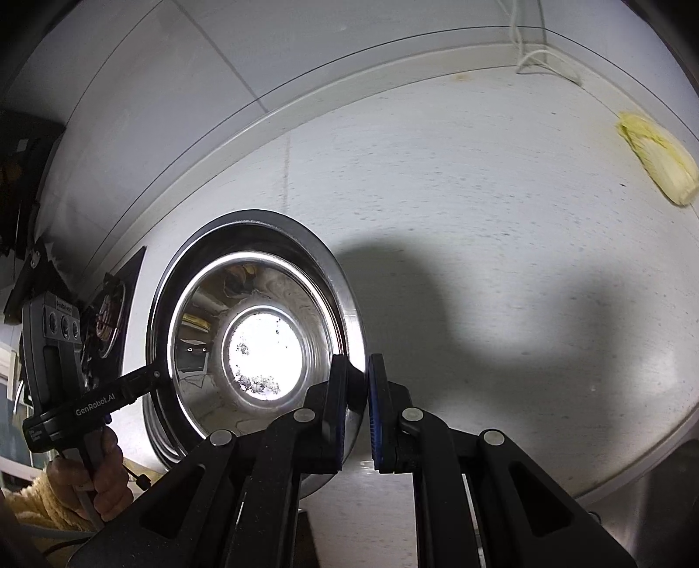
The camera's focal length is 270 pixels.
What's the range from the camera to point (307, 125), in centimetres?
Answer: 40.0 centimetres
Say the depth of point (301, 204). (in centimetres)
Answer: 30.5 centimetres
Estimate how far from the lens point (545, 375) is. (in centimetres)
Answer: 14.5 centimetres
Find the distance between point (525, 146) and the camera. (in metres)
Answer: 0.219 metres
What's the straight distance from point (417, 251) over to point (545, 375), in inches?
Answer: 5.7 inches
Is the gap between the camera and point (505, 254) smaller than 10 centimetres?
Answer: no
